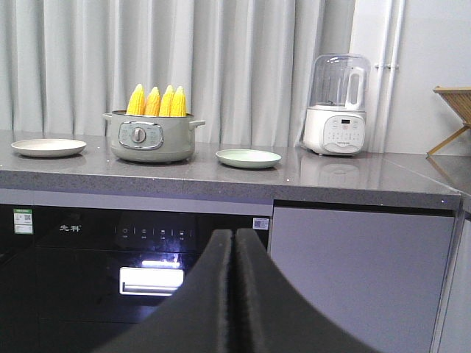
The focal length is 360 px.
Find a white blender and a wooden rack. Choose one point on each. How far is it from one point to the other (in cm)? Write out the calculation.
White blender: at (335, 115), depth ≈ 128.3 cm
Wooden rack: at (457, 97), depth ≈ 134.2 cm
Gap in the image plane ≈ 46.2 cm
Depth gap = 134.2 - 128.3 = 5.9 cm
Distance = √(gap in the image plane² + depth gap²) = √(46.2² + 5.9²) = 46.6 cm
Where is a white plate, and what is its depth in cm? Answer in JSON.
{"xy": [72, 146], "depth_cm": 113.9}
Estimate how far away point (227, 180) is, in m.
0.904
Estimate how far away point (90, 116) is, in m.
1.487
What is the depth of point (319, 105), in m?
1.381
